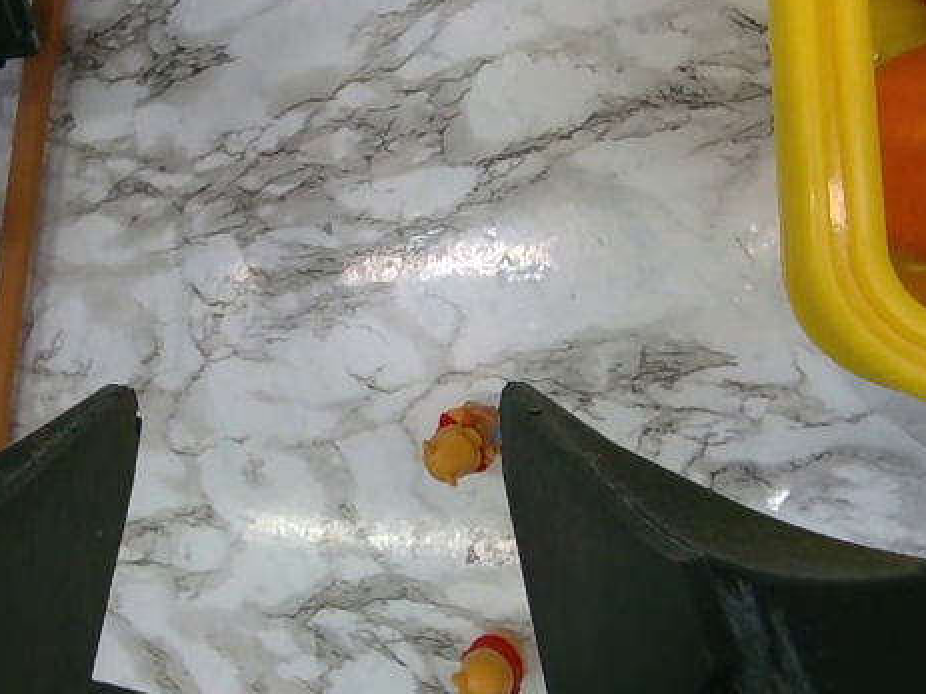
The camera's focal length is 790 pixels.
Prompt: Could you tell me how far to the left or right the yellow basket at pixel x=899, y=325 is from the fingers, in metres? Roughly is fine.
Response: Right: 0.09 m

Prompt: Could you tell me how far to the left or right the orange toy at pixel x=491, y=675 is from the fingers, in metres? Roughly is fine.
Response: Right: 0.07 m

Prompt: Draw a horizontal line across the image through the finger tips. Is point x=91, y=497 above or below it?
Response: Below

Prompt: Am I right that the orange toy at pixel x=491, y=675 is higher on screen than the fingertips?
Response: No

